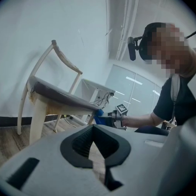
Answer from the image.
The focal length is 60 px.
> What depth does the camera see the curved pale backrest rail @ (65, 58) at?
Roughly 378 mm from the viewpoint.
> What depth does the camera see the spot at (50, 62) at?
Roughly 337 mm from the viewpoint.
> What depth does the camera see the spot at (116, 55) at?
Roughly 2171 mm from the viewpoint.
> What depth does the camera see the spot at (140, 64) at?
Roughly 2344 mm from the viewpoint.
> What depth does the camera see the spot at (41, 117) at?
Roughly 80 mm from the viewpoint.
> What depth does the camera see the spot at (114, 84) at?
Roughly 2207 mm from the viewpoint.
